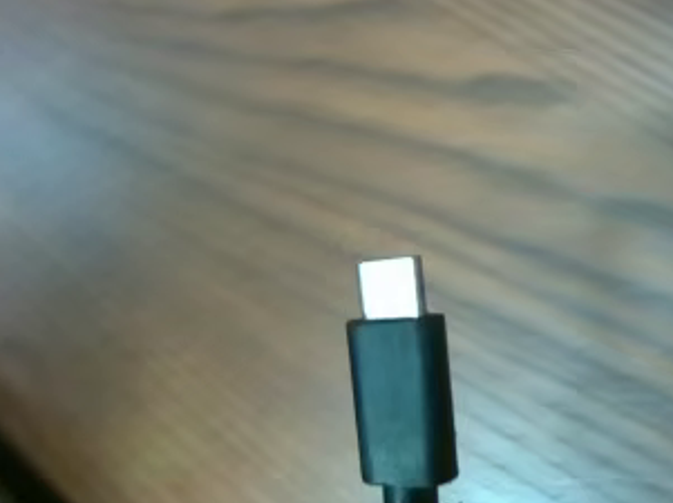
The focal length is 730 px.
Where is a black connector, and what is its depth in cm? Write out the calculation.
Location: (396, 338)
Edges: (356, 404), (450, 395)
Apparent size = sqrt((450 - 356)^2 + (404 - 395)^2) = 94 px
Real size ≈ 1.2 cm
Depth = focal length * real size / apparent size = 730 * 1.2 / 94 = 9.3 cm
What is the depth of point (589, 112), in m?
0.158
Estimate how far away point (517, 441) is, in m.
0.177
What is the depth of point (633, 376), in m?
0.162
